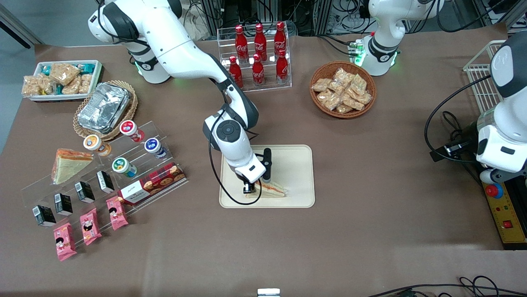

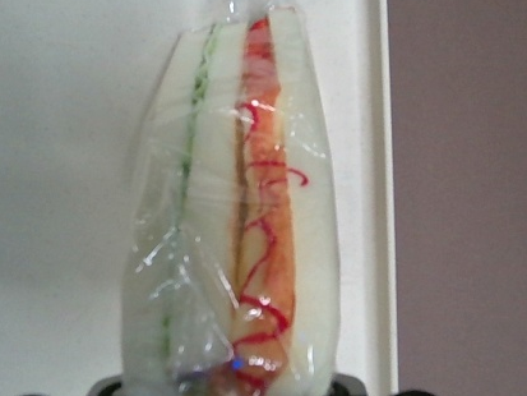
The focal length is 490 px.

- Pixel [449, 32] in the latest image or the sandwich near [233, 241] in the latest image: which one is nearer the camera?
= sandwich near [233, 241] in the latest image
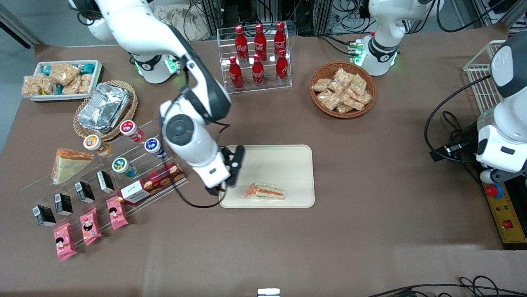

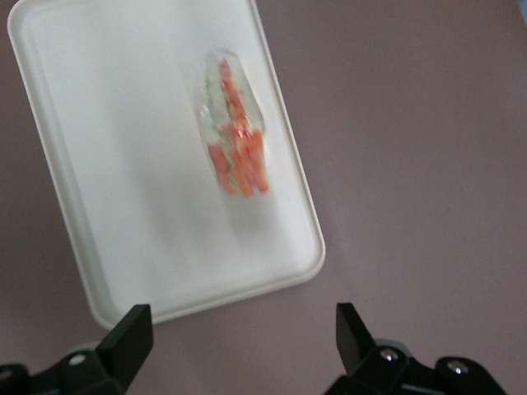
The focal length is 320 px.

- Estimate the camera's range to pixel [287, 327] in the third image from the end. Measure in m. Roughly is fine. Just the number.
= 0.12
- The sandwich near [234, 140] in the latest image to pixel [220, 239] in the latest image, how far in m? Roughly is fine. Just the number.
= 0.11
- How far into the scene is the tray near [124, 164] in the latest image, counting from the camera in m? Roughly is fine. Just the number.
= 0.36
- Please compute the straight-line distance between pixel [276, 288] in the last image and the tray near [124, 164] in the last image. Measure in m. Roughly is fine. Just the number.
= 0.22
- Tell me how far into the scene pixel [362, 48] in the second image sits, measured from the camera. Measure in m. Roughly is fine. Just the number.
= 0.22
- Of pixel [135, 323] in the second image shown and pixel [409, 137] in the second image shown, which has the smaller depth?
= pixel [135, 323] in the second image shown
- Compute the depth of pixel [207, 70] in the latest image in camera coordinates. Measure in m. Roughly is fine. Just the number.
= 0.35
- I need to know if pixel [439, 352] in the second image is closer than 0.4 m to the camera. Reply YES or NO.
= YES
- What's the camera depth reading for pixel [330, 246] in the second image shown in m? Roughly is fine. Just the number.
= 0.13
